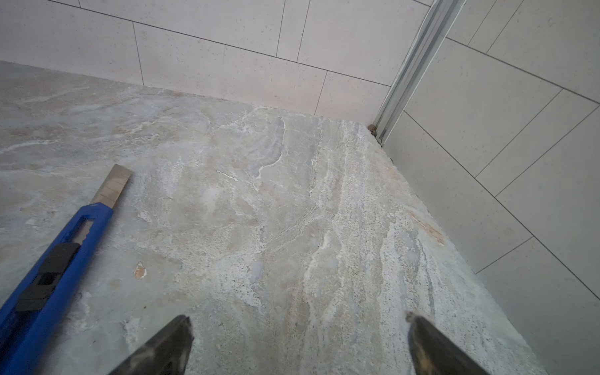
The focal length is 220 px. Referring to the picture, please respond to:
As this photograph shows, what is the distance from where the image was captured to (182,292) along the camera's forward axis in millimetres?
161

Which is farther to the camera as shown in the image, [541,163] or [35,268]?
[541,163]

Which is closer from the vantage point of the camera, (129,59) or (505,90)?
(505,90)

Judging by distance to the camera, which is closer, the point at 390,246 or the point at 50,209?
the point at 50,209

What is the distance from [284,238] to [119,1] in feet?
1.25

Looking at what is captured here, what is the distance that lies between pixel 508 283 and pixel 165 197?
41.3 cm

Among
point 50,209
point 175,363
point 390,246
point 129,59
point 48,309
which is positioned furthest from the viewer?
point 129,59

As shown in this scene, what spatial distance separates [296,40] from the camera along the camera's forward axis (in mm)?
391

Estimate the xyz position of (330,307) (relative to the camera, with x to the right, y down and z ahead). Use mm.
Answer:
(25, 95, 184)

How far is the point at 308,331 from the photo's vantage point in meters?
0.17

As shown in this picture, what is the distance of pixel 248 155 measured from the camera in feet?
0.98

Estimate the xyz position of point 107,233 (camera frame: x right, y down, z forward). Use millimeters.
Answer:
(-158, 35, 176)

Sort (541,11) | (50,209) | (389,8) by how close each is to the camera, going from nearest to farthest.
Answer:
(50,209)
(541,11)
(389,8)

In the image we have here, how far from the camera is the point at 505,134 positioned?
0.31 meters

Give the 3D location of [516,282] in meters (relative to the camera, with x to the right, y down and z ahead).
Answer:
(0.264, 0.109, 0.274)

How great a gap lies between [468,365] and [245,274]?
0.16m

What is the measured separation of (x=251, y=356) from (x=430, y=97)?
0.46m

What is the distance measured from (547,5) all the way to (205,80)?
469mm

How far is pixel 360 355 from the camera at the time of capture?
163 mm

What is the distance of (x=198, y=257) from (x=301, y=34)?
366 millimetres

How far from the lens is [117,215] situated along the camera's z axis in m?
0.19

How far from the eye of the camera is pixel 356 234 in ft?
0.82

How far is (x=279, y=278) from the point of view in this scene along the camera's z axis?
0.621 ft
